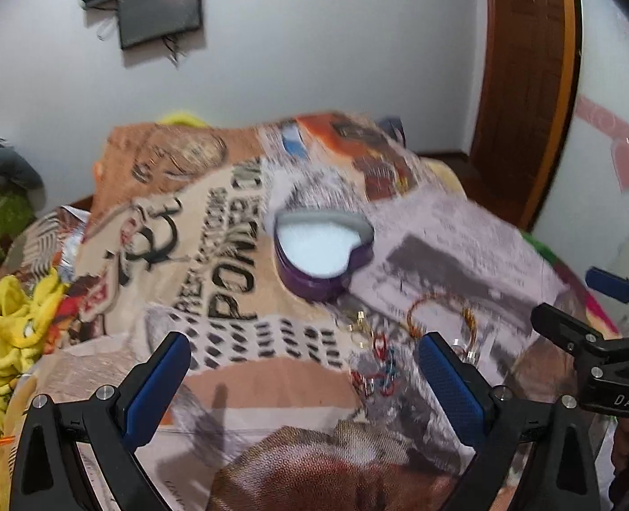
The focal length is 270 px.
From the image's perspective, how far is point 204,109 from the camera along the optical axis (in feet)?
3.80

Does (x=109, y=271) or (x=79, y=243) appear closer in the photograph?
(x=109, y=271)

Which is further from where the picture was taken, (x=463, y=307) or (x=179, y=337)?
(x=463, y=307)

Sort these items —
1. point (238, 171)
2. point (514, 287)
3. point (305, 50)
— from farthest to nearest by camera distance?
point (305, 50) → point (238, 171) → point (514, 287)

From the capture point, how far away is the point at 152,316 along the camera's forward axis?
0.567 feet

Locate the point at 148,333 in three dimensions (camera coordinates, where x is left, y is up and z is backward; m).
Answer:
(0.116, -0.055, -0.161)

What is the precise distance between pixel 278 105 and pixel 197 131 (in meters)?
0.88

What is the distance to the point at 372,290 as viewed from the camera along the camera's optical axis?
0.820ft

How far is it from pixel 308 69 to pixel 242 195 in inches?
49.47

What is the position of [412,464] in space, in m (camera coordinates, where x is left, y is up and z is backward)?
(-0.060, -0.124, -0.120)

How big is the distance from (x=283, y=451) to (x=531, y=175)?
2.08 meters

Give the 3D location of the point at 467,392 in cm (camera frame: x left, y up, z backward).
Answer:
(-4.9, -4.4, -7.0)

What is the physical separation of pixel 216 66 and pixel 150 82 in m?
0.34

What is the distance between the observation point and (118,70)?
827mm

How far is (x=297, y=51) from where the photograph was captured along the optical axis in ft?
3.69

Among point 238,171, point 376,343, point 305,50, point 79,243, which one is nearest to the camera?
point 376,343

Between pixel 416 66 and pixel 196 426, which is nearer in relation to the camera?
pixel 196 426

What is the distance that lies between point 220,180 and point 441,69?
6.232 ft

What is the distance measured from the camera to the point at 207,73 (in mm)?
1046

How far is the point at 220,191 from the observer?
1.145 feet

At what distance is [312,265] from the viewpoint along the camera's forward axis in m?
0.24

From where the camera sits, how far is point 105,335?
0.19m

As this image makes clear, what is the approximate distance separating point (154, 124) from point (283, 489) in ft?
2.40
